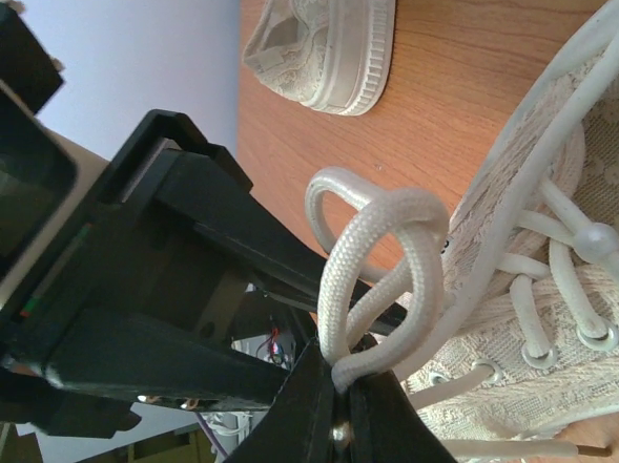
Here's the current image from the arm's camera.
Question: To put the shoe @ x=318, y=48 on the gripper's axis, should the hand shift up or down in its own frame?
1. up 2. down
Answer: 1

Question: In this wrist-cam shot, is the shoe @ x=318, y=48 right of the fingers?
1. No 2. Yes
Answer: 1

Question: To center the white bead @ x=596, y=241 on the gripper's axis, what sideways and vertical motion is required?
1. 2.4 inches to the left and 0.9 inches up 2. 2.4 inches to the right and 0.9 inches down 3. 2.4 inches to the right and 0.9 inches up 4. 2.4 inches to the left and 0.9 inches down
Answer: 3

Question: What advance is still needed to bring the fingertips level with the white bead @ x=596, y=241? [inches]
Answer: 0.5 inches.

